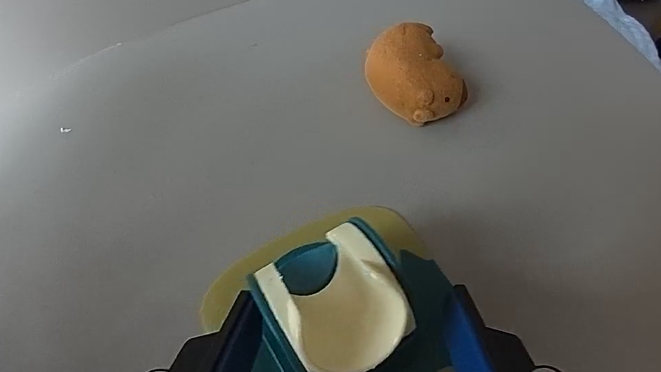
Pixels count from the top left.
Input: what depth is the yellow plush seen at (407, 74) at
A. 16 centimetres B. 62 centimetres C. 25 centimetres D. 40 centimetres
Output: A. 16 centimetres
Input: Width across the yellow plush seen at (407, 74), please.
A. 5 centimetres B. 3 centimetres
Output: B. 3 centimetres
